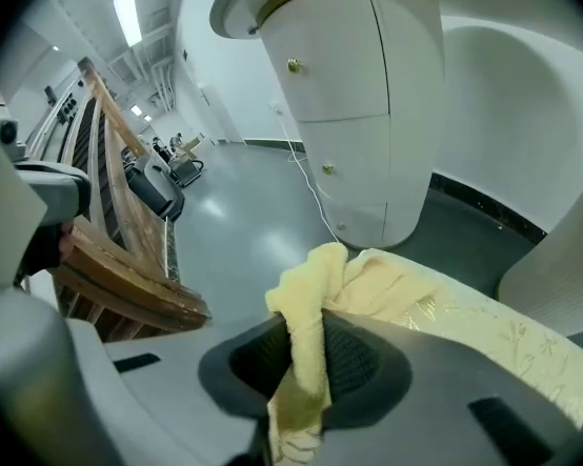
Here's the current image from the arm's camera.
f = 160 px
pixel x=169, y=229 depth value: 127.5 cm
farther item, pixel x=443, y=213 vs pixel x=235, y=118: Pixel x=235, y=118
sensor-to-pixel x=205, y=235 distance: 109.6 cm
pixel x=242, y=228 camera distance: 97.5 cm
depth at pixel x=441, y=223: 49.8 cm
